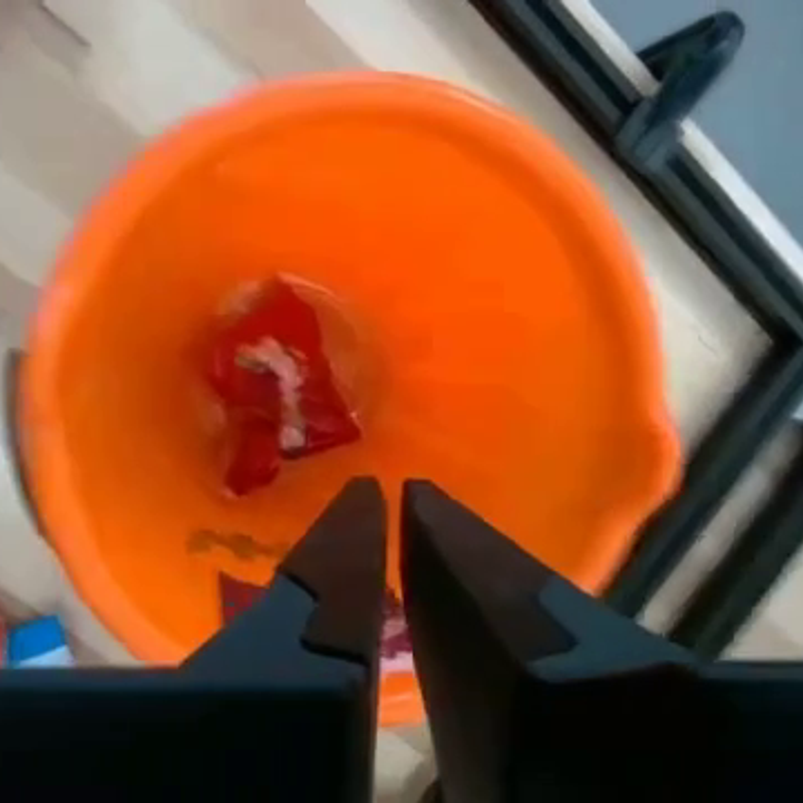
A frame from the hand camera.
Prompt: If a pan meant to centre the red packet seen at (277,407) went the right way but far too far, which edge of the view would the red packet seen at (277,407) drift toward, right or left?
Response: right

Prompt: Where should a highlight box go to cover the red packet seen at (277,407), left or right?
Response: left

